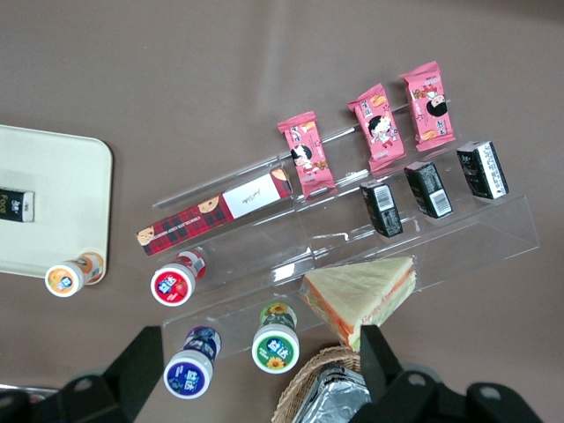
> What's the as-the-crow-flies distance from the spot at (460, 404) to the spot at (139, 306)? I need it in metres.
approx 0.640 metres
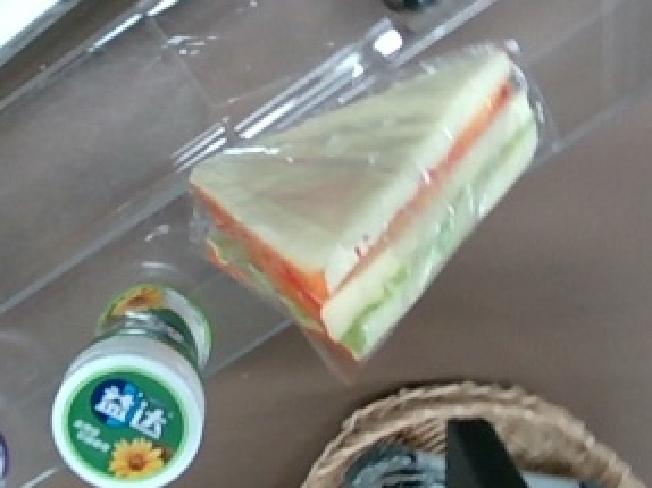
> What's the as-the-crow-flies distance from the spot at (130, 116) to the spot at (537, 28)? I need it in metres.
approx 0.246 metres
